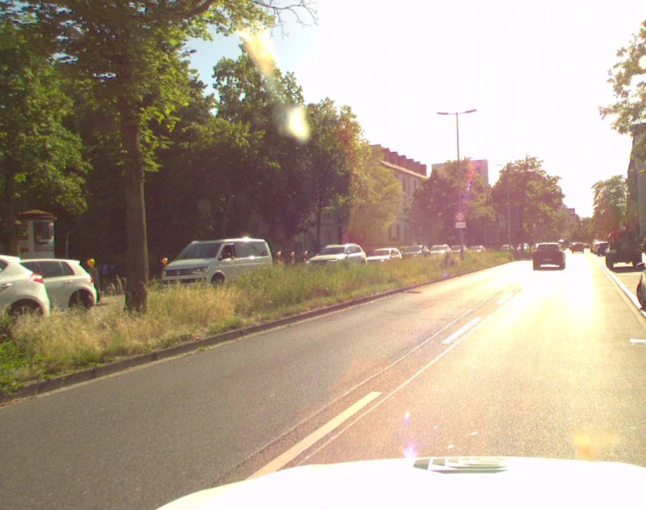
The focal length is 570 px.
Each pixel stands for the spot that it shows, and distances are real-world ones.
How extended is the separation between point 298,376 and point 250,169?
38.2 meters

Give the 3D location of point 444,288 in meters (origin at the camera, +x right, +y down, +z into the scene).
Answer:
(4.20, 1.14, 18.73)

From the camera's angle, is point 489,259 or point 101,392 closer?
point 101,392

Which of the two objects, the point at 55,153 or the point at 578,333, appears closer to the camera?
the point at 578,333

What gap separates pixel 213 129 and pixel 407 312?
30393 millimetres

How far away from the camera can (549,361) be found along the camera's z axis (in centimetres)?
699

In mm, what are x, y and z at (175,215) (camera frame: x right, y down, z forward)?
(-9416, -2661, 41757)

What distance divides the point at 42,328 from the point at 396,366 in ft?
14.6

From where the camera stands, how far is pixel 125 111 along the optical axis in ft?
31.9

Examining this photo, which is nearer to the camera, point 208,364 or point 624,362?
point 624,362

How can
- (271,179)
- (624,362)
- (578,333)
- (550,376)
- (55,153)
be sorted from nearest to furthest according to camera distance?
1. (550,376)
2. (624,362)
3. (578,333)
4. (55,153)
5. (271,179)

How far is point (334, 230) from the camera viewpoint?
6822 cm

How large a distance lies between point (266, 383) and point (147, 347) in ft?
8.89

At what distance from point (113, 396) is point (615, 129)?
13139mm

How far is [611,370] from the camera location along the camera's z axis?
6.19 metres

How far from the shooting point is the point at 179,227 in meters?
43.7

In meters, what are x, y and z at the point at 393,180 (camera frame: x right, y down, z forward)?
(10.02, -9.95, 76.03)

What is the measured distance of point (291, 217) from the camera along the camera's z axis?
47983 millimetres

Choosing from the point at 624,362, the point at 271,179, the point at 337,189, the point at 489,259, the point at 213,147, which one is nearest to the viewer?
the point at 624,362

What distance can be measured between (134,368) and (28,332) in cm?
140

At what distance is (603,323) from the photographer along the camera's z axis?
9.92m

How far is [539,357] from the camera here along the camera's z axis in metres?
7.26

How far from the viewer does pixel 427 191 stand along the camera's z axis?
76.3 metres
